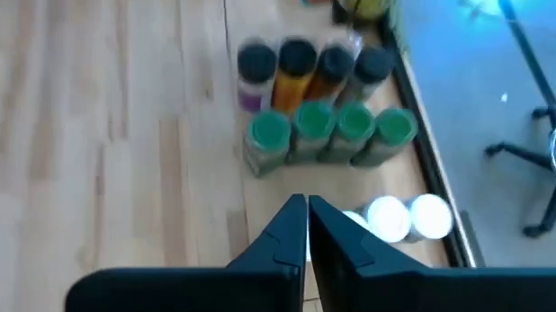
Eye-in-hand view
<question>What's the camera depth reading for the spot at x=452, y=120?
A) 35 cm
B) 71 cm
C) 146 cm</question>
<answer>C</answer>
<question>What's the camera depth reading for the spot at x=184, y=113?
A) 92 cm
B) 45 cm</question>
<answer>B</answer>
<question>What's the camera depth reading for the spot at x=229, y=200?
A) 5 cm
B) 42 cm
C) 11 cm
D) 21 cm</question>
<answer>B</answer>
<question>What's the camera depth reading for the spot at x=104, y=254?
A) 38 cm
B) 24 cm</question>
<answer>A</answer>
